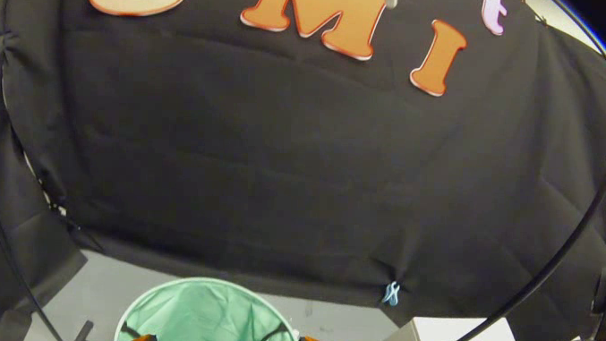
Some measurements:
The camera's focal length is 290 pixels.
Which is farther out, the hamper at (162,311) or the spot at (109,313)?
spot at (109,313)
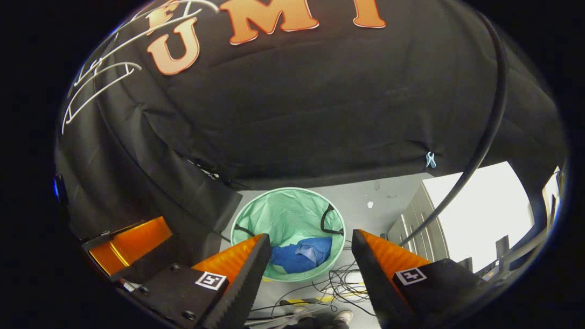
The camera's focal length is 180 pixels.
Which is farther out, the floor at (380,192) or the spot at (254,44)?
floor at (380,192)
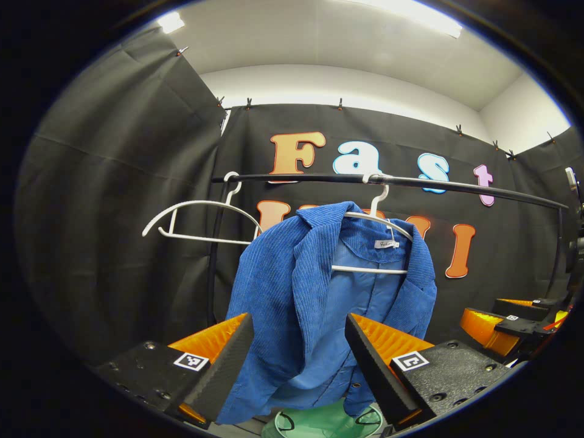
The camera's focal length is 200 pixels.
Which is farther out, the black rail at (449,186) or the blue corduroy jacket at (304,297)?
black rail
